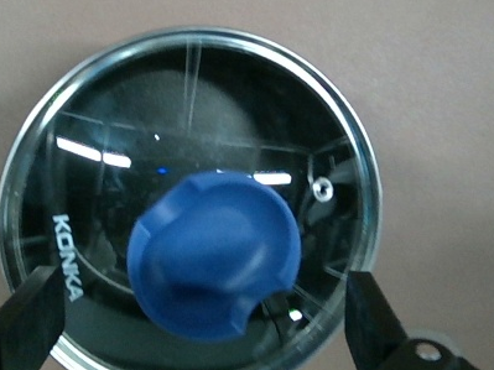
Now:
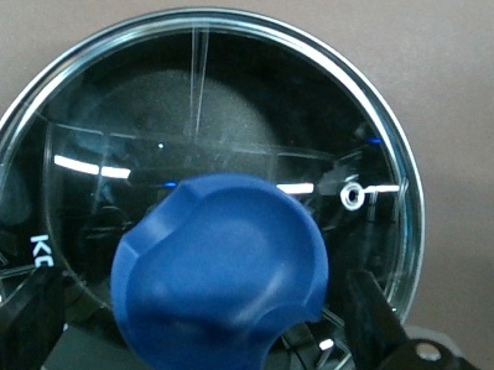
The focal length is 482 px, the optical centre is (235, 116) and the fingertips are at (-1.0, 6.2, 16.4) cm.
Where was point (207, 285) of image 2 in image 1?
[203, 259]
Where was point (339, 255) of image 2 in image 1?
[310, 238]
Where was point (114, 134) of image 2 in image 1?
[115, 124]
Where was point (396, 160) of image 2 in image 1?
[361, 160]
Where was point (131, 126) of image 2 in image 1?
[131, 119]
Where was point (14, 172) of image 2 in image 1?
[38, 162]
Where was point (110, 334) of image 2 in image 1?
[111, 301]
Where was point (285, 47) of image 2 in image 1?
[271, 61]
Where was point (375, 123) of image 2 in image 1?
[345, 129]
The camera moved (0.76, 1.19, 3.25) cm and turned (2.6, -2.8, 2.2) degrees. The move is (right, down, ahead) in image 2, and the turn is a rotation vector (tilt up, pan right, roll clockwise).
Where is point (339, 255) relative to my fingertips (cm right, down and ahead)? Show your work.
Same point in image 1: (310, 238)
Lens distortion: small
Without the rotation = (310, 238) rotated by (-2.6, 2.8, -2.2) degrees = (341, 259)
Parallax in y = 259 - 255 = 4 px, too small to triangulate
Estimated depth: about 20.9 cm
Right of the camera = (x - centre x) * depth / focal length = (339 - 235) * 20.9 / 482 = 4.5 cm
Down from the camera = (y - centre y) * depth / focal length = (255 - 116) * 20.9 / 482 = 6.0 cm
Offset = (right, down, depth) - fingertips = (4.5, 6.0, 20.9) - (-1.0, 6.2, 16.4) = (5.5, -0.2, 4.5) cm
Between the fingers? no
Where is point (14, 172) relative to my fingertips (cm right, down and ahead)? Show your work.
Same point in image 1: (38, 162)
Lens distortion: small
Without the rotation = (38, 162) rotated by (-2.6, 2.8, -2.2) degrees = (66, 190)
Parallax in x = 66 - 14 = 52 px
Pixels from centre = 66 - 235 = -169 px
Depth = (focal length * move right - pixels from centre * move ahead) / parallax = (482 * 0.76 - (-169) * 3.25) / 52 = (366.32 - (-549.25)) / 52 = 915.57 / 52 = 17.6 cm
Right of the camera = (x - centre x) * depth / focal length = (14 - 235) * 17.6 / 482 = -8.1 cm
Down from the camera = (y - centre y) * depth / focal length = (172 - 116) * 17.6 / 482 = 2.0 cm
Offset = (right, down, depth) - fingertips = (-8.1, 2.0, 17.6) - (-1.0, 6.2, 16.4) = (-7.1, -4.2, 1.2) cm
Between the fingers? no
